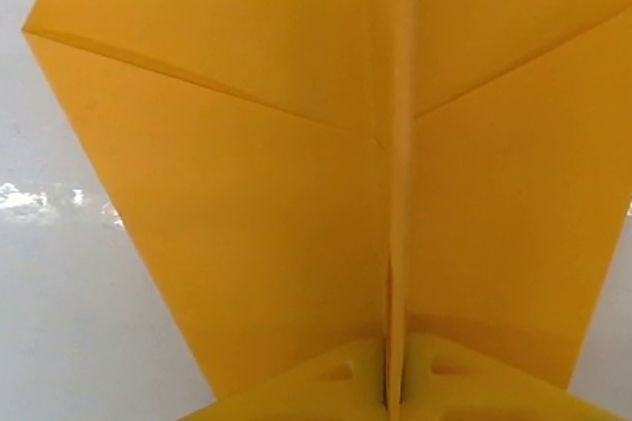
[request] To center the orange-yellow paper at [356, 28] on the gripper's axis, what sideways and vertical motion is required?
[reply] In the gripper frame, pointing the fingers straight at the orange-yellow paper at [356, 28] calls for a shift of 5 mm left and 45 mm up.
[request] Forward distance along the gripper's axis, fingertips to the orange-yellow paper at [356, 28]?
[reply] In the pointing direction, the distance still to close between the jaws and the orange-yellow paper at [356, 28] is 22 mm.
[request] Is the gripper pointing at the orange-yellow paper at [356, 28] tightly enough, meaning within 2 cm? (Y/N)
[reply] N
